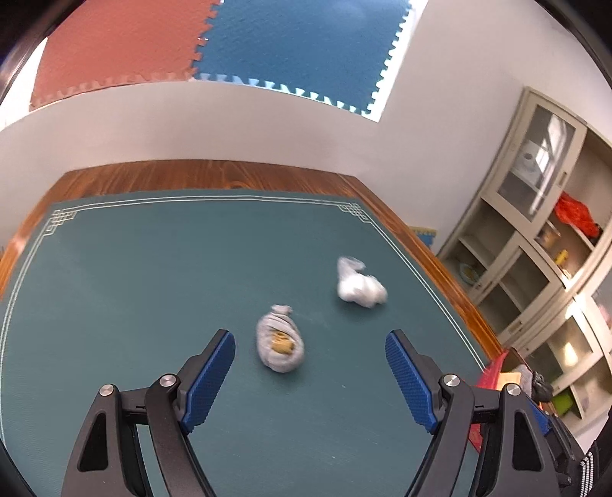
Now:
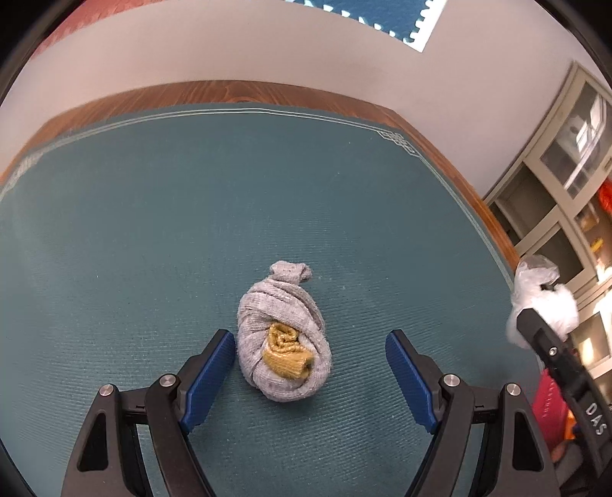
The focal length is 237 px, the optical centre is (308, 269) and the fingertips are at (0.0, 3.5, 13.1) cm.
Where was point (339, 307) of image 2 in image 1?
[314, 337]
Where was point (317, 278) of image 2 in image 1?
[296, 314]
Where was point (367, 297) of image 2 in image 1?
[335, 329]
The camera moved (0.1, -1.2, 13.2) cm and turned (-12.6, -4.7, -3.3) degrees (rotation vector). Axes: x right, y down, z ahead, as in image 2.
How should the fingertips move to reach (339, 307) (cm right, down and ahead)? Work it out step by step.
In image 1: (314, 337)
Lens distortion: too large to triangulate
Depth ≈ 15.1 cm
Right of the camera = (x - centre x) * depth / focal length = (339 - 308) * 15.1 / 237 = 2.0 cm
Down from the camera = (y - centre y) * depth / focal length = (307 - 269) * 15.1 / 237 = 2.4 cm
From the fingertips = (right, down, depth) - fingertips = (2.0, 2.4, 15.1) - (0.0, 3.5, 13.1) = (2.0, -1.1, 2.0) cm
Between the fingers? no
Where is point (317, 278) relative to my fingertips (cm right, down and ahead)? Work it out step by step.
In image 1: (296, 314)
Lens distortion: too large to triangulate
Depth ≈ 15.9 cm
Right of the camera = (x - centre x) * depth / focal length = (317 - 308) * 15.9 / 237 = 0.6 cm
Down from the camera = (y - centre y) * depth / focal length = (278 - 269) * 15.9 / 237 = 0.6 cm
From the fingertips = (right, down, depth) - fingertips = (0.6, 0.6, 15.9) - (0.0, 3.5, 13.1) = (0.6, -2.9, 2.8) cm
Between the fingers? no
